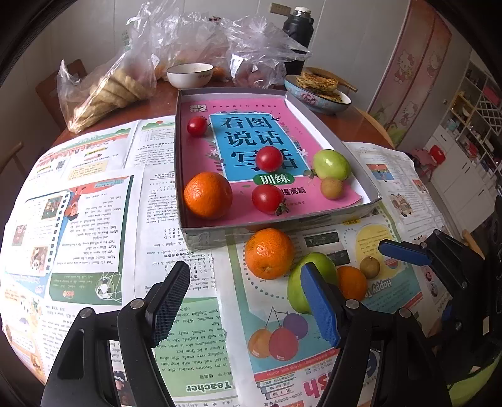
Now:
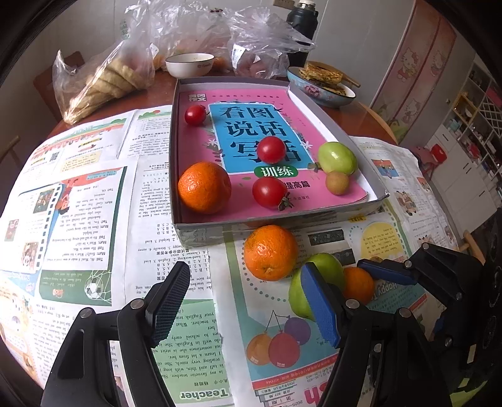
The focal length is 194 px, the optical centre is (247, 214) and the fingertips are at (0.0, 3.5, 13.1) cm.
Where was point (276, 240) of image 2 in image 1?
[274, 242]
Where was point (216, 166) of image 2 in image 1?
[218, 175]
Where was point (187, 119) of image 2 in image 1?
[189, 130]
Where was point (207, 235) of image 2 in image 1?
[211, 239]
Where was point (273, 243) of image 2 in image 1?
[270, 244]
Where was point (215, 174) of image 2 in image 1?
[218, 183]
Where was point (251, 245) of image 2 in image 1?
[251, 247]
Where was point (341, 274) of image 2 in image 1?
[335, 273]
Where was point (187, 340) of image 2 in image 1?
[193, 335]
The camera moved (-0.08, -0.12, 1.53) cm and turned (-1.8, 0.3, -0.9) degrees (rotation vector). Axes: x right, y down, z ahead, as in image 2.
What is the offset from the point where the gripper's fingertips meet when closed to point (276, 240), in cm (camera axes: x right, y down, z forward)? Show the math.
Match in image 1: (274, 242)
Lens distortion: small
Corrected for the turn = (274, 242) rotated by (1.8, -0.3, 0.9) degrees = (272, 236)
Disparity in x = 272 − 276 = -4 px, too small to triangulate
Depth by eye ≈ 13.0 cm
Right of the camera = (x − centre x) × depth ÷ focal length = (276 − 247) × 13.0 ÷ 194 = 1.9 cm
Down from the camera = (y − centre y) × depth ÷ focal length = (240 − 214) × 13.0 ÷ 194 = 1.7 cm
Offset = (right, down, depth) − fingertips = (1.9, 1.7, 13.0) − (0.0, 3.5, 13.1) = (1.9, -1.8, -0.1) cm
Between the fingers? maybe
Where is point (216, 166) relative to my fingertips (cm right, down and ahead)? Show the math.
Match in image 1: (218, 175)
Lens distortion: small
Corrected for the turn = (218, 175) rotated by (1.8, -0.3, 0.9) degrees = (217, 168)
Disparity in y = 168 − 166 = 2 px, too small to triangulate
Depth by eye ≈ 14.6 cm
Right of the camera = (x − centre x) × depth ÷ focal length = (216 − 247) × 14.6 ÷ 194 = -2.3 cm
Down from the camera = (y − centre y) × depth ÷ focal length = (166 − 214) × 14.6 ÷ 194 = -3.6 cm
Offset = (right, down, depth) − fingertips = (-2.3, -3.6, 14.6) − (0.0, 3.5, 13.1) = (-2.3, -7.1, 1.5) cm
Between the fingers? no
